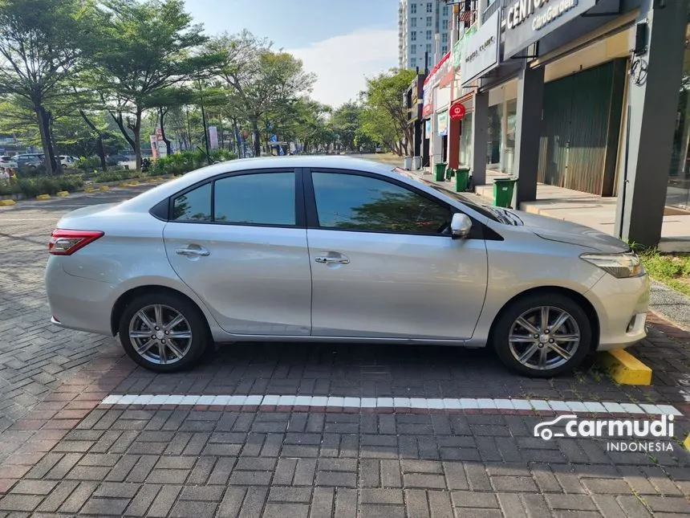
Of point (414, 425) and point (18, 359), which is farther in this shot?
point (18, 359)

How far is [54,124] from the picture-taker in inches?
1501

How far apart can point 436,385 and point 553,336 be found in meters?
0.97

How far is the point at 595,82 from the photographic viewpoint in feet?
43.3

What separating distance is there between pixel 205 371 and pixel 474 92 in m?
15.9

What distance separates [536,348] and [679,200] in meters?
9.04

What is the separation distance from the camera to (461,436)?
3.00 m

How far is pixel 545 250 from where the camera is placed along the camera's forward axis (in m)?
3.52

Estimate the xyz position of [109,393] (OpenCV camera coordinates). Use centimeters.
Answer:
(-184, 104, 367)

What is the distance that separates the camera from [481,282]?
352 centimetres

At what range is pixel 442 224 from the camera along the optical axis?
12.0ft

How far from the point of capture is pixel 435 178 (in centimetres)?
2264

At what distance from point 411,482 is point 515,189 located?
11.2 meters

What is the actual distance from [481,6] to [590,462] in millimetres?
15879

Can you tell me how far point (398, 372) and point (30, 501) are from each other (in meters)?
2.54

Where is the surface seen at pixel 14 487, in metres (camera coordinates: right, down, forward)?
(-1.87, 1.29, 2.67)

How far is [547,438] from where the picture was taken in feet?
9.72

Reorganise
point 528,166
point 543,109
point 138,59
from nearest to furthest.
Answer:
1. point 528,166
2. point 543,109
3. point 138,59

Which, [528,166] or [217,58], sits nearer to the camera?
[528,166]

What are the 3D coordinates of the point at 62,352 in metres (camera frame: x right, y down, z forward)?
(-2.68, 0.88, 4.48)

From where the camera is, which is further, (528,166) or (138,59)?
(138,59)

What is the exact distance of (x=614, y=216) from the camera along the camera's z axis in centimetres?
991

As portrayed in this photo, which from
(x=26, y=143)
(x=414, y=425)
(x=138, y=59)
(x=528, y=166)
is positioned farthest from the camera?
(x=26, y=143)
